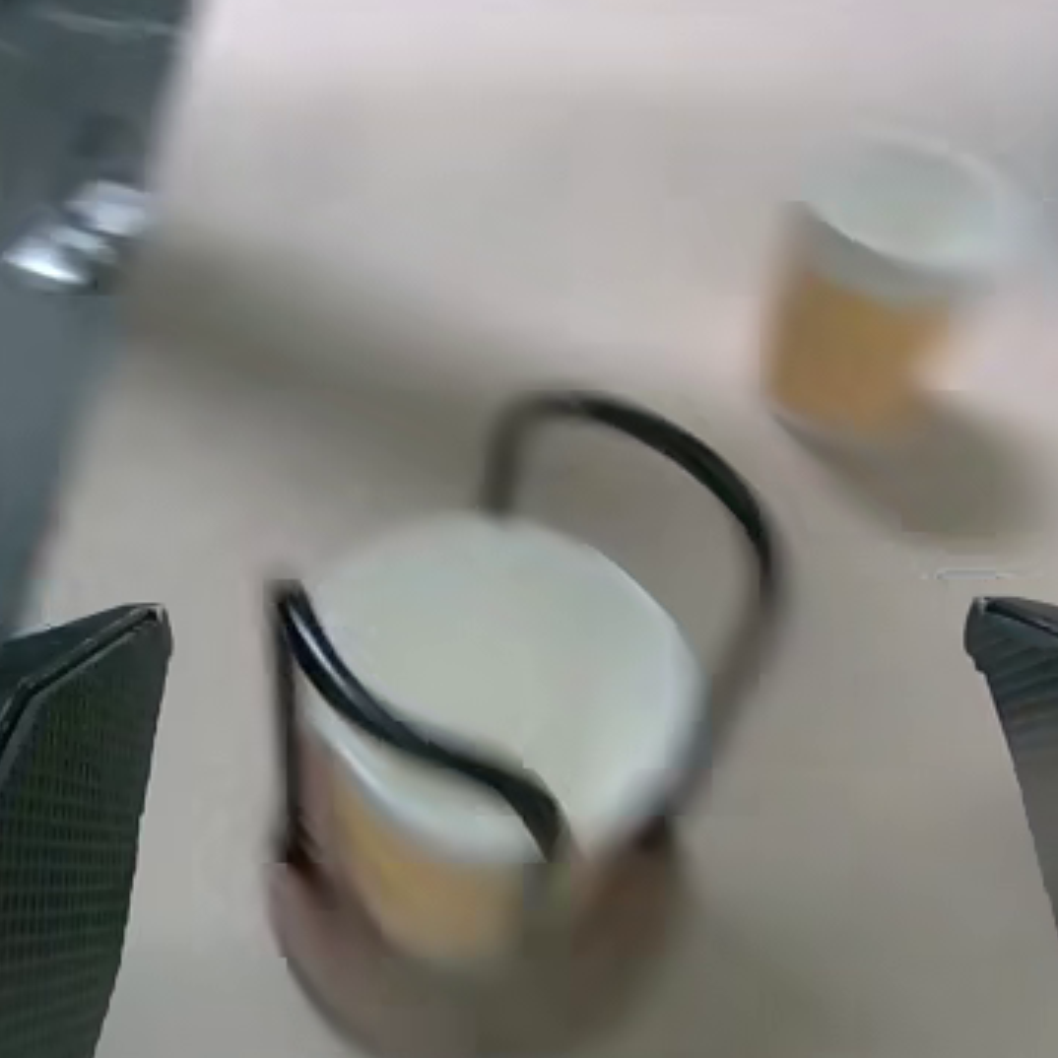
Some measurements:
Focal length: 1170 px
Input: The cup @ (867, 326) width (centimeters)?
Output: 5.5 cm
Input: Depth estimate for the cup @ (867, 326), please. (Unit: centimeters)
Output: 36.2 cm
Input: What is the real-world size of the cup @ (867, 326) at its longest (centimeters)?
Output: 10.3 cm
